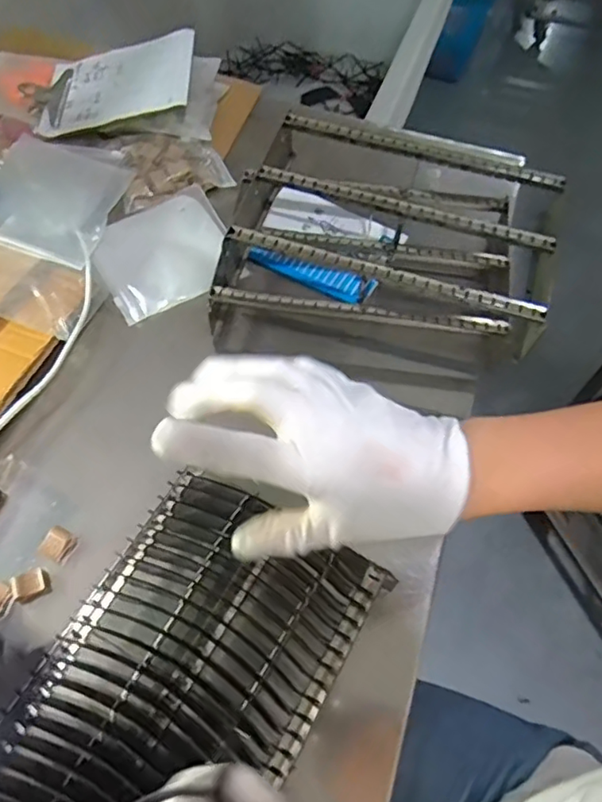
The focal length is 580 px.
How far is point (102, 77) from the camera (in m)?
0.75
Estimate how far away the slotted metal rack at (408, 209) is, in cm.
61.3
